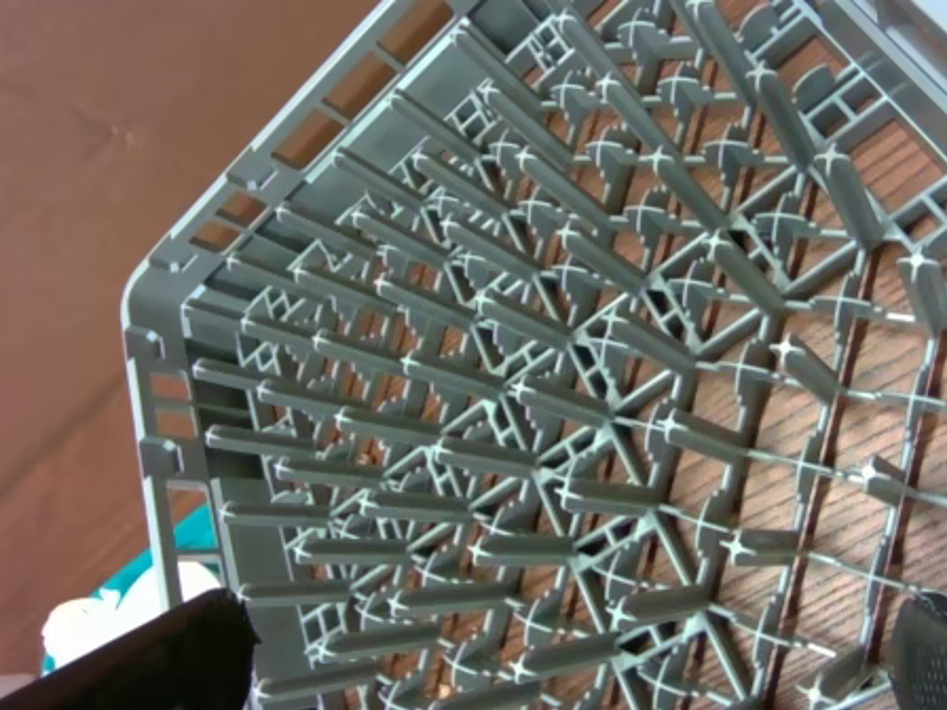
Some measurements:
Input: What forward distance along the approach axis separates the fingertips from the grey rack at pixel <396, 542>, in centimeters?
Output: Only counting the approach direction, the grey rack at pixel <396, 542> is forward of the fingertip plane by 26.1 cm.
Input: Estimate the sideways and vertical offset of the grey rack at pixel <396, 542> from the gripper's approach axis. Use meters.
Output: Aligning the claw with the grey rack at pixel <396, 542> in gripper coordinates takes 0.107 m left and 0.190 m down.
